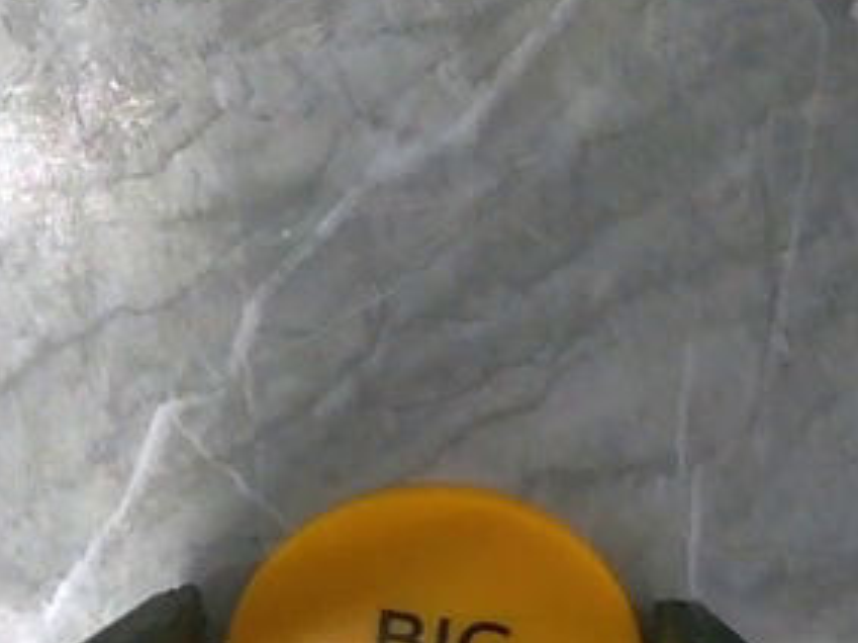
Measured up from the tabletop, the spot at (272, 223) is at 0.000 meters.
